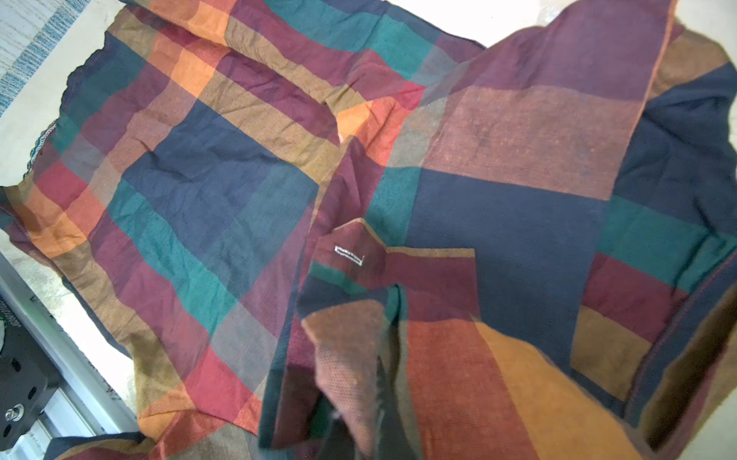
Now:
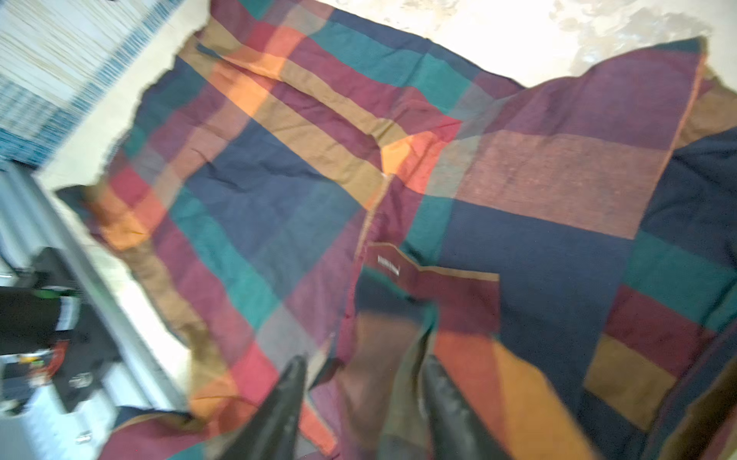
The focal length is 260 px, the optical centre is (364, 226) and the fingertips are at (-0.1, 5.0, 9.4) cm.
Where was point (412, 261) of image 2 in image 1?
[380, 242]
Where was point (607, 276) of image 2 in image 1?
[585, 241]
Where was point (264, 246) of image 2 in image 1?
[216, 240]
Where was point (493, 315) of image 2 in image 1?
[470, 295]
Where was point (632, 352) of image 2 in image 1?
[607, 320]
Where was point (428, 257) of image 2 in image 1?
[395, 236]
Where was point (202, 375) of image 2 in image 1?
[151, 390]
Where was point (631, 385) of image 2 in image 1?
[607, 355]
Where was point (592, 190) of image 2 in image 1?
[569, 148]
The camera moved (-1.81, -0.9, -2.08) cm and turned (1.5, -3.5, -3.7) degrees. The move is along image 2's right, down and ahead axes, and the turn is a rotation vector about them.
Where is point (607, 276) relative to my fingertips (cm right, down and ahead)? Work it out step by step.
Same point in image 1: (585, 241)
Lens distortion: small, but non-square pixels can throw off triangulation
Depth by eye: about 16.4 cm
Right of the camera: about 15.5 cm
Down from the camera: about 2.9 cm
Offset = (right, down, depth) - fingertips = (15.5, 2.9, 16.4) - (-0.1, 5.0, 9.4) = (15.6, -2.1, 7.0) cm
Between the fingers? no
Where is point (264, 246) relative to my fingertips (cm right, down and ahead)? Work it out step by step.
Same point in image 1: (216, 240)
Lens distortion: small
Corrected for the turn = (216, 240) rotated by (-1.5, 3.5, 3.7) degrees = (235, 237)
Shift in x = 235 - 264 = -29 px
Pixels from centre = 235 - 364 = -129 px
Depth = (focal length * move right - pixels from centre * move ahead) / shift = (260 * (-1.81) - (-129) * (-2.08)) / (-29) = (-470.6 - 268.32) / (-29) = -738.92 / (-29) = 25.5 cm
Right of the camera: about -9.8 cm
Down from the camera: about 1.8 cm
Offset = (right, down, depth) - fingertips = (-9.8, 1.8, 25.5) - (-0.1, 5.0, 9.4) = (-9.7, -3.2, 16.1) cm
Between the fingers? no
